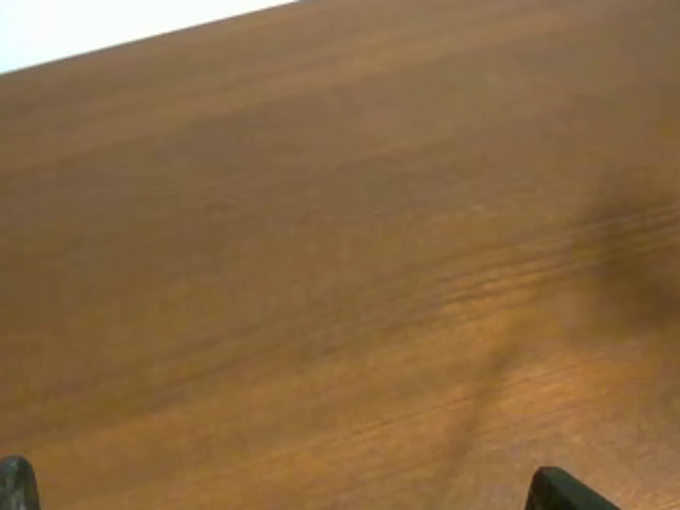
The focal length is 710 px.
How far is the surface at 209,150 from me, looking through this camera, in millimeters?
Relative to the camera, the surface at 209,150 sits at a depth of 630 millimeters.

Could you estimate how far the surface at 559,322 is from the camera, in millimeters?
The surface at 559,322 has a depth from the camera of 512 millimeters.

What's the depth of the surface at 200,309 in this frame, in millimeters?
The range from the camera to the surface at 200,309 is 526 millimeters.

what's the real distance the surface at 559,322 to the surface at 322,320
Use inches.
Measured in 3D, the distance from the surface at 559,322 to the surface at 322,320 is 6.6 inches.

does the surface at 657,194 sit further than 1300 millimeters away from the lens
No

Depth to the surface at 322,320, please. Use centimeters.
Seen from the camera, the surface at 322,320 lies at a depth of 51.8 centimeters.

